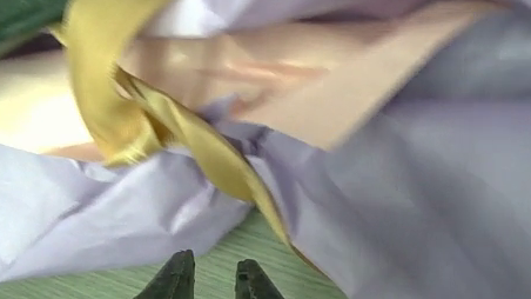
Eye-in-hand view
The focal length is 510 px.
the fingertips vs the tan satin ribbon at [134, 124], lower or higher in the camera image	Lower
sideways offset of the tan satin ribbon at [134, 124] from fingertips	Left: 2.7 centimeters
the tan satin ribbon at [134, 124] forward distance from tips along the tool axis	4.9 centimeters
